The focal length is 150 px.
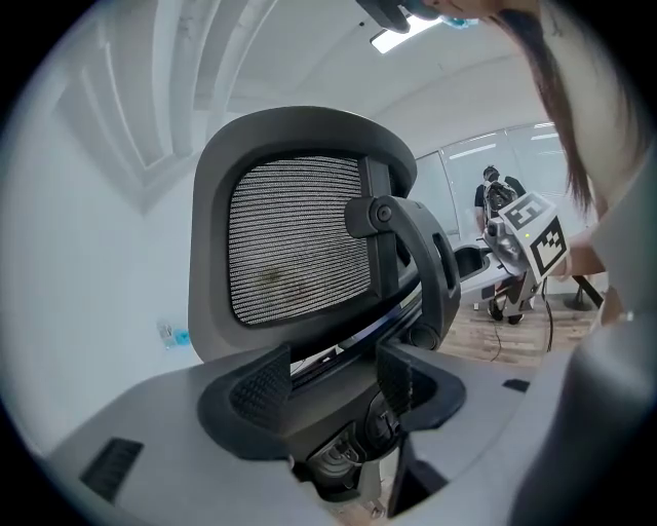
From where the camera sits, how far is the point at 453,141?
1694mm

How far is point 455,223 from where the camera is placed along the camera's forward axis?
2.115 meters

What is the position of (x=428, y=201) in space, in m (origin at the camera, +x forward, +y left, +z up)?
(2.320, -1.701, 1.050)

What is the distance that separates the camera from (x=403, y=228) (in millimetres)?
97

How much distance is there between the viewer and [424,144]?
76.88 inches

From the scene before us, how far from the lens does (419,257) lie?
0.094 meters

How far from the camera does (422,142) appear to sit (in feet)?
6.331

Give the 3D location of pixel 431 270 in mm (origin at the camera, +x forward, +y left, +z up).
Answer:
(91, -66, -5)

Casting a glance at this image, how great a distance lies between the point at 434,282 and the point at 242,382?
4.65 inches

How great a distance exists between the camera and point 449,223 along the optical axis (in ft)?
7.162

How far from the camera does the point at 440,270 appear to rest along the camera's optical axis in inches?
3.67

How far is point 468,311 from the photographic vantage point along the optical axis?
1.550 meters

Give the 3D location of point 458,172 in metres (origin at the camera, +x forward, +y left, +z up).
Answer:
(1.845, -2.047, 1.448)
